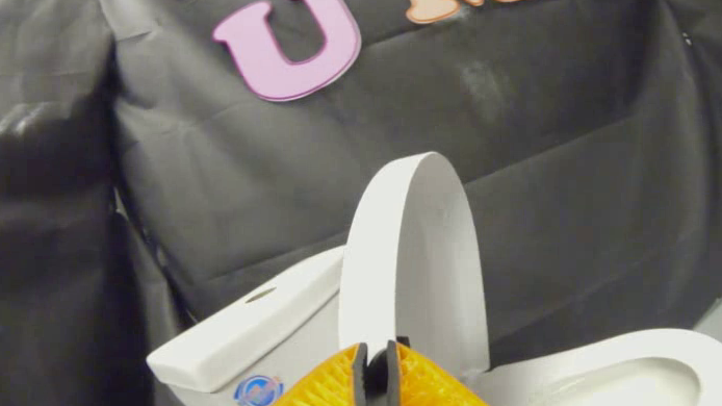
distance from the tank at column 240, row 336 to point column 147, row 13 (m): 0.945
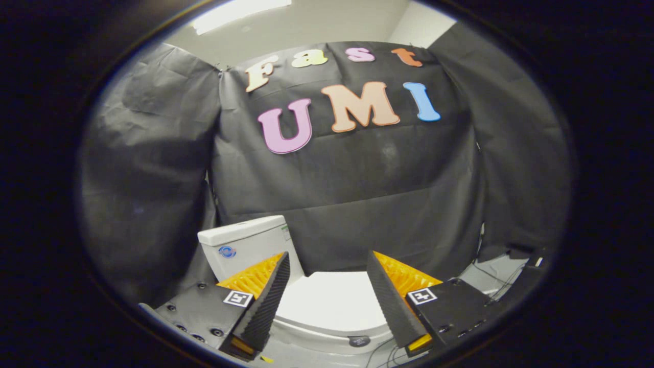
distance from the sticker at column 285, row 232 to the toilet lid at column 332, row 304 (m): 0.373
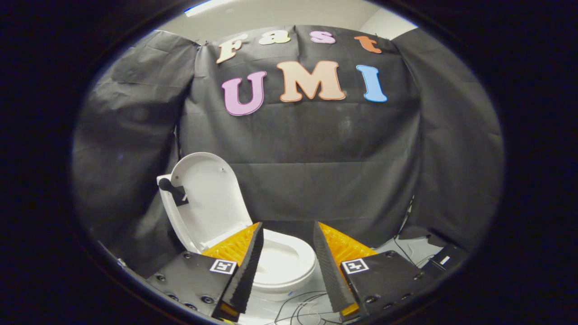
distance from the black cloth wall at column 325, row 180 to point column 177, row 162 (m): 0.930
